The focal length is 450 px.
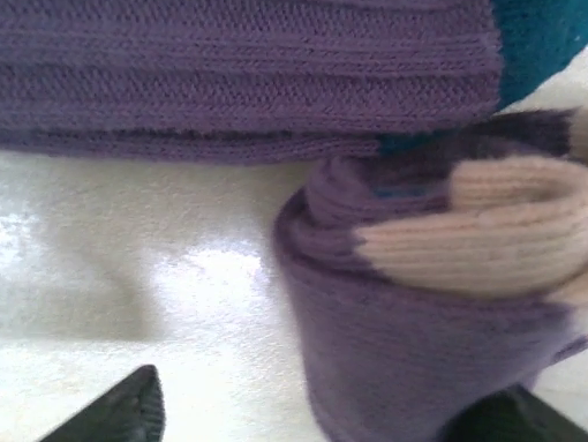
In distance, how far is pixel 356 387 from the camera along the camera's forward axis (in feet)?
0.250

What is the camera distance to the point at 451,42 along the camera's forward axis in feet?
0.241

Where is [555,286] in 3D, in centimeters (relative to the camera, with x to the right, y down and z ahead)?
(3.6, 0.9, 6.1)

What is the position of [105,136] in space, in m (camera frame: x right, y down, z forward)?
(-0.033, -0.015, 0.079)

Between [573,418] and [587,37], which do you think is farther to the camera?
[573,418]

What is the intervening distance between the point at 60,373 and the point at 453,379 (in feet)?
0.293

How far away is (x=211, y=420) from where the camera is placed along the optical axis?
12.5cm

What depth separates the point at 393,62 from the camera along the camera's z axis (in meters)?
0.075

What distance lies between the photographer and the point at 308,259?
7.4 cm

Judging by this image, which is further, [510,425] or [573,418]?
[573,418]

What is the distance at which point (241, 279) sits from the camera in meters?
0.109

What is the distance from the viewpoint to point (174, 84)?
0.237 ft

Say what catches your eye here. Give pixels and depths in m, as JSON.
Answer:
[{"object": "tight roll", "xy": [434, 336], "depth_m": 0.064}]

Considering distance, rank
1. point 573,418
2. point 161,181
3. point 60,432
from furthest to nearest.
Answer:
1. point 573,418
2. point 161,181
3. point 60,432

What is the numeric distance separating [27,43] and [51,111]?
0.010 m

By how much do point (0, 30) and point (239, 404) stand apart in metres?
0.103

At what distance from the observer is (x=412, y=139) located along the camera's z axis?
8.2 centimetres
